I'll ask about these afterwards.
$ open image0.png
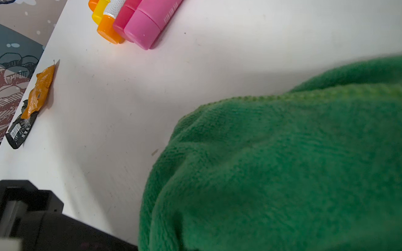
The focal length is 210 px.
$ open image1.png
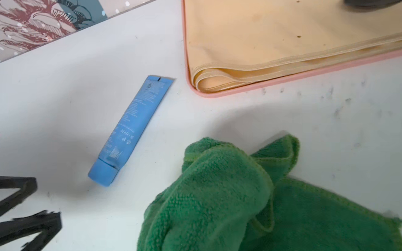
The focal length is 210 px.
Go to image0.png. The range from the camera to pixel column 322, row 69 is 4.5 inches.
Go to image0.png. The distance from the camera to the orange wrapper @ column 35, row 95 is 12.1 inches.
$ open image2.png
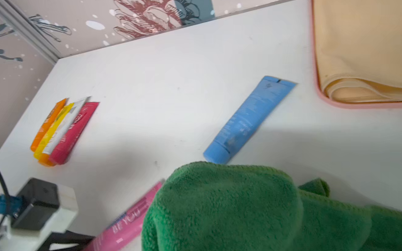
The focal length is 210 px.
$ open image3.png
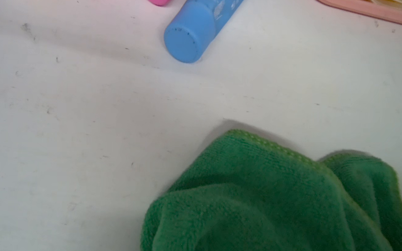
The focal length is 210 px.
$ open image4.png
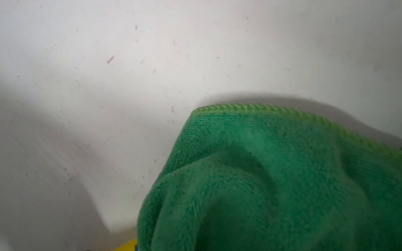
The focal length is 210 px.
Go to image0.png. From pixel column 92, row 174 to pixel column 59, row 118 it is 5.5 inches.
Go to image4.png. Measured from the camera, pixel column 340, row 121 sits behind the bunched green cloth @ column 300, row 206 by 0.9 inches.
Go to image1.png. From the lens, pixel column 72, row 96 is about 12.4 inches away.
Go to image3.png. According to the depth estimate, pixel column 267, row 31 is 6.8 inches from the camera.
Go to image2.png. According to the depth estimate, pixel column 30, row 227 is 6.2 inches from the camera.
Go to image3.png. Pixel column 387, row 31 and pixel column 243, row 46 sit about 6.0 inches from each other.
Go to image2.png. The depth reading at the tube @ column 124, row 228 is 10.0 inches.
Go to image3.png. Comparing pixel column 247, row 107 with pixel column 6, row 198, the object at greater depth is pixel column 247, row 107.
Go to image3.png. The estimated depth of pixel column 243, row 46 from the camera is 6.4 inches.
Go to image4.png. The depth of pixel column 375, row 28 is 4.7 inches.
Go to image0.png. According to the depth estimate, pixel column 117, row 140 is 7.4 inches from the camera.
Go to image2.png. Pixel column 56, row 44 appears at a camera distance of 26.2 inches.
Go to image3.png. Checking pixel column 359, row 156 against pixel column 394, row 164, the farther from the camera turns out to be pixel column 394, row 164.
